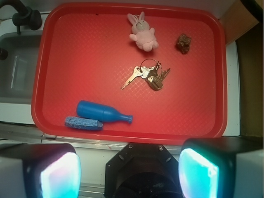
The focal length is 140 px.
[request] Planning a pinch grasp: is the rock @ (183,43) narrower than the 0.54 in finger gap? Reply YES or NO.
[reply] NO
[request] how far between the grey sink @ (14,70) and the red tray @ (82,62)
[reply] approximately 7.2 in
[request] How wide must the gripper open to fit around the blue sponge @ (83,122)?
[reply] approximately 0.9 in
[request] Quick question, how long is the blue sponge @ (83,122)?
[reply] approximately 3.1 in
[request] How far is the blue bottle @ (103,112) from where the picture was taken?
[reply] approximately 10.9 in
